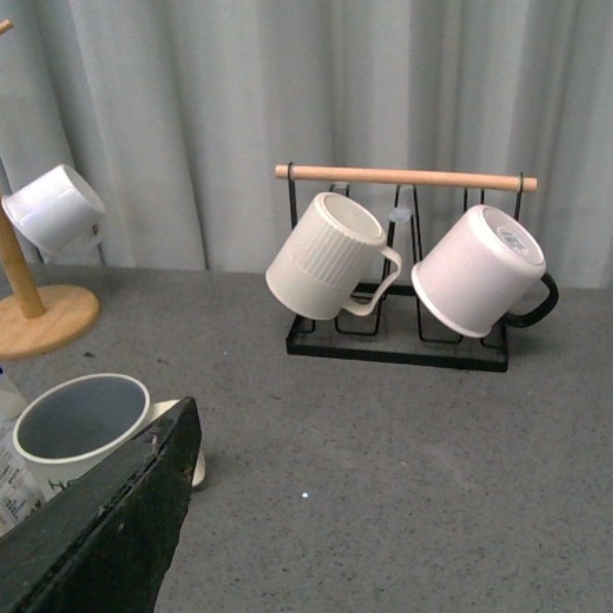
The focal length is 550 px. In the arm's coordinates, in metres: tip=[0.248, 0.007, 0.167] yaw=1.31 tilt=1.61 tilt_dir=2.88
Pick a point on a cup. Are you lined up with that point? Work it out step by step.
Cup: at (79, 426)
Spot straight below the gripper: below the image
Offset right in the image ~ -0.218 m
Offset up in the image ~ 0.217 m
Image right, in the arm's axes = (cos(yaw), sin(yaw)) = (cos(1.31), sin(1.31)) = (0.258, 0.966)
Image up, in the arm's axes = (-sin(yaw), cos(yaw)) = (-0.966, 0.258)
Move = offset right * image right + offset up * image up = -0.218 * (0.258, 0.966) + 0.217 * (-0.966, 0.258) = (-0.266, -0.155) m
New position = tip + move = (0.248, 0.007) + (-0.266, -0.155) = (-0.018, -0.148) m
Distance to move = sqrt((-0.266)**2 + (-0.155)**2) = 0.308 m
Lined up (within 0.02 m)? 0.308 >= 0.02, so no
